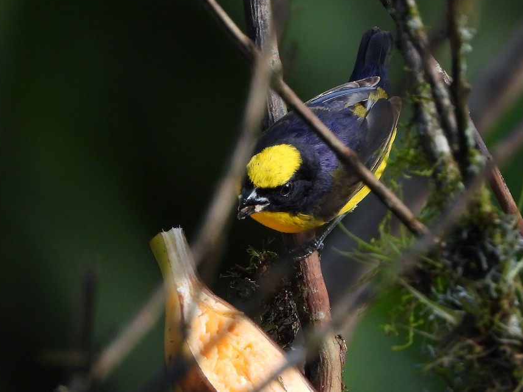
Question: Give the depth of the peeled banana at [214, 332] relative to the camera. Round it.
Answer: 19 in.

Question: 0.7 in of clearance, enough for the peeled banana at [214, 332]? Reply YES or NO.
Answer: NO.

